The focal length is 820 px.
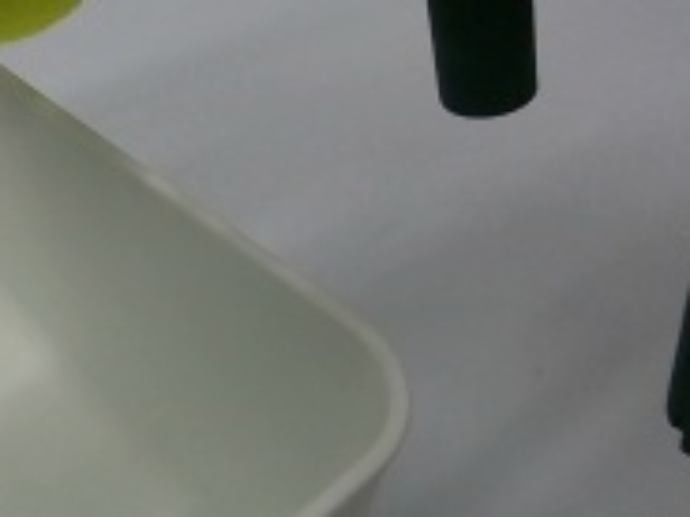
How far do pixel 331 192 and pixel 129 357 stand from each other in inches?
5.64

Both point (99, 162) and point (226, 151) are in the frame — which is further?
point (226, 151)

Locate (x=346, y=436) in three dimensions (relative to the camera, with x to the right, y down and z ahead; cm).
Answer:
(0.0, 3.2, 15.0)

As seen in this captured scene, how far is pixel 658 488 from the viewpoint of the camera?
0.801ft

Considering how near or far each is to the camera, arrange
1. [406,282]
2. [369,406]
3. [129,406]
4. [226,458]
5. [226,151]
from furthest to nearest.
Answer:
1. [226,151]
2. [406,282]
3. [129,406]
4. [226,458]
5. [369,406]

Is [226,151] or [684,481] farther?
[226,151]

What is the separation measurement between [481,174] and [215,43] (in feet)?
0.529

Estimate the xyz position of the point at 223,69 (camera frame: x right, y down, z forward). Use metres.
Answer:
(-0.062, -0.095, 0.400)

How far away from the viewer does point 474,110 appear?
0.199 metres

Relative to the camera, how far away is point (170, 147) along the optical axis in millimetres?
341

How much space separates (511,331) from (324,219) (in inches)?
3.20

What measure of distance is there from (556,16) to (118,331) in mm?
375

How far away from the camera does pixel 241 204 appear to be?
12.54 inches

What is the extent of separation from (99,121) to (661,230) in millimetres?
237

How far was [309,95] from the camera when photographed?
1.279 ft

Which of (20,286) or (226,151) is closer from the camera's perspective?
(20,286)

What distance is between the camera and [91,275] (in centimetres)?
20.2

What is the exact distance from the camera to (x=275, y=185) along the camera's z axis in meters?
0.330

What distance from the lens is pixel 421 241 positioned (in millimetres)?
315

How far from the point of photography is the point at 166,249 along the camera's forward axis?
0.169 meters

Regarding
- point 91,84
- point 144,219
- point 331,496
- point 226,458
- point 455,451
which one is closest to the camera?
point 331,496

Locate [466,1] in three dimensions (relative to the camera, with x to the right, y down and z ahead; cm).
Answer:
(2.6, -5.7, 18.2)

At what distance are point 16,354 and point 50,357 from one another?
0.012 metres
